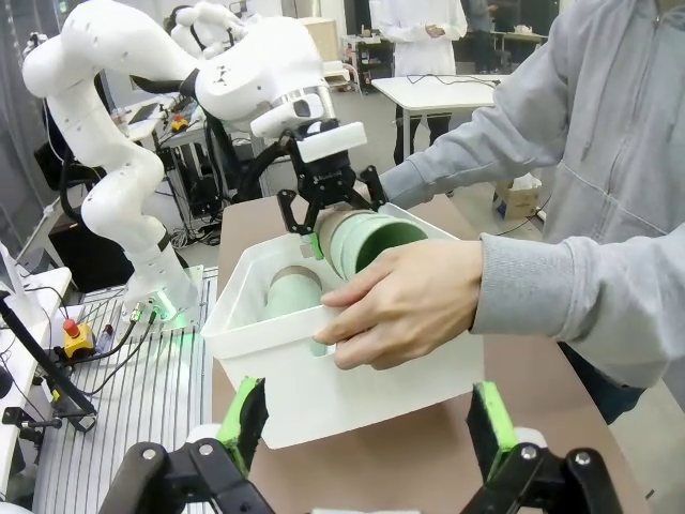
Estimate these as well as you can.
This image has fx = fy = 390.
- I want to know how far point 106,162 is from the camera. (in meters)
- Close to 0.683 m.
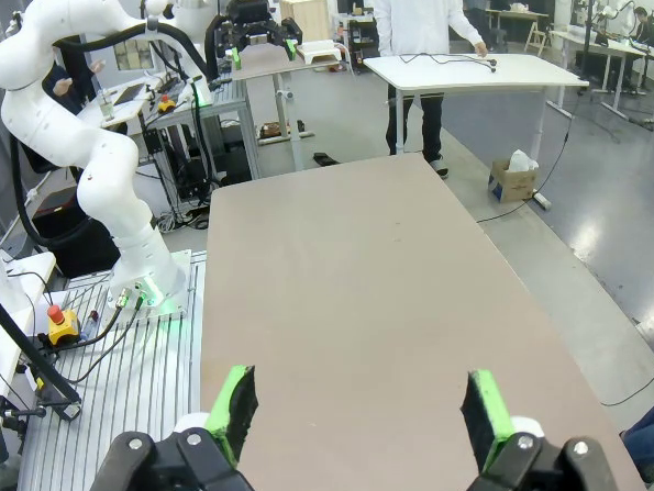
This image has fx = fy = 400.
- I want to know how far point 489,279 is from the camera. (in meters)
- Close to 0.705 m.
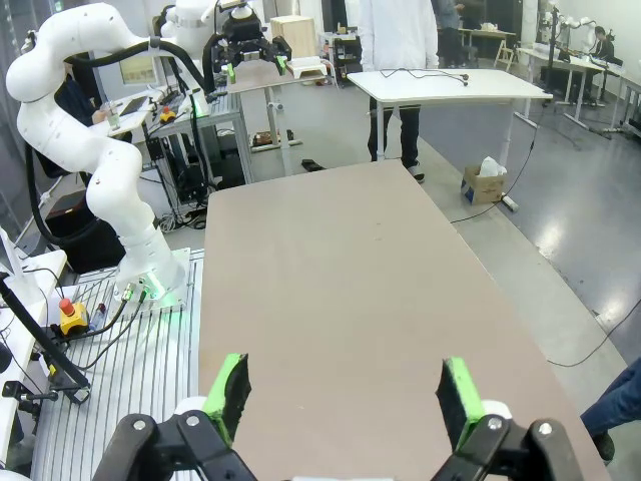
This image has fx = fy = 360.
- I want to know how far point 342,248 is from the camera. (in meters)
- Close to 0.814 m.
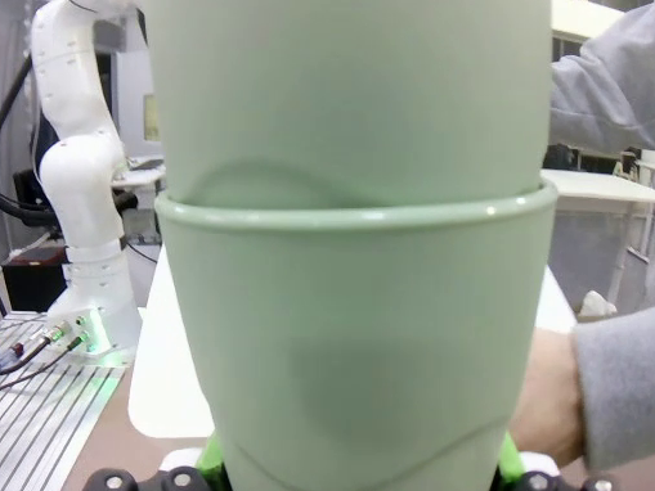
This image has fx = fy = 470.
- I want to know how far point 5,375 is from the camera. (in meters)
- Close to 0.685 m.
